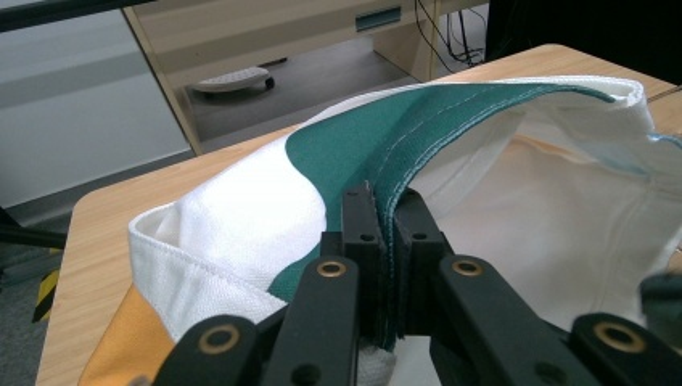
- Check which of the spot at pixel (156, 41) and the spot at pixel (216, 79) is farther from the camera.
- The spot at pixel (216, 79)
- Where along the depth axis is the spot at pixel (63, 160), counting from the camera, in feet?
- 4.2 feet
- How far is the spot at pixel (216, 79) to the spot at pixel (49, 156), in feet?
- 2.8 feet
